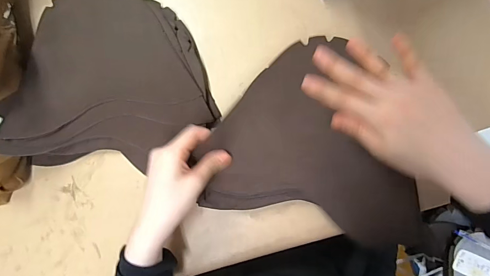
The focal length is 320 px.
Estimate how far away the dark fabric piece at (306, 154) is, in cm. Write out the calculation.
Endpoints: (198, 200), (418, 200)
Actual span: about 26.0 cm
Apparent span = 418 - 198 = 220 px
Depth = focal length * actual span / apparent span = 320 * 26.0 / 220 = 37.8 cm
